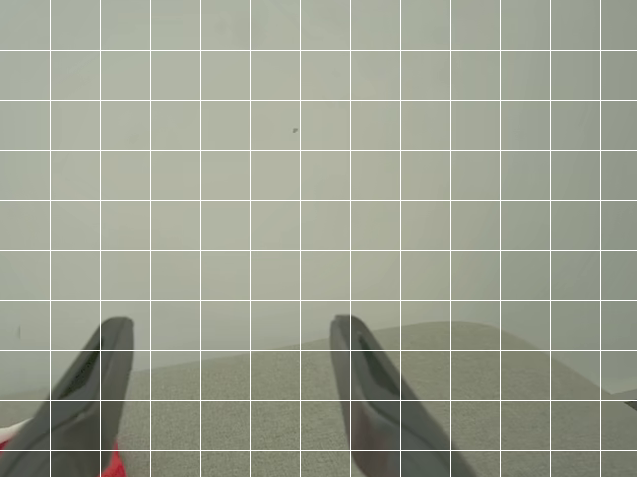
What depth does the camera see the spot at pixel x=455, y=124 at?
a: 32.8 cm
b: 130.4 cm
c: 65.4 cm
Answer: c: 65.4 cm
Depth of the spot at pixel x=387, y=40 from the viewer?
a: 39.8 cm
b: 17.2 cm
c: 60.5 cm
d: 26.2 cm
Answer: c: 60.5 cm
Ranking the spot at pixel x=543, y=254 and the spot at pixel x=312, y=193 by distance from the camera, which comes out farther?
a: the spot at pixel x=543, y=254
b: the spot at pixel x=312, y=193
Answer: a: the spot at pixel x=543, y=254
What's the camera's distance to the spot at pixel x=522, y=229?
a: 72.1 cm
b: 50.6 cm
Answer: a: 72.1 cm
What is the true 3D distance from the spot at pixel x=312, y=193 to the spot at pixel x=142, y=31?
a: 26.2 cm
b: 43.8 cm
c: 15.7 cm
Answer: a: 26.2 cm
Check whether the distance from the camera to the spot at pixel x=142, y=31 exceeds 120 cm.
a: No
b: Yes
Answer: a: No
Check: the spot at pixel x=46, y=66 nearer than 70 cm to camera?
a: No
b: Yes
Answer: b: Yes
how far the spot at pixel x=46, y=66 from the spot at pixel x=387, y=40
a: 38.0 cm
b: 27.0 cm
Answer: a: 38.0 cm
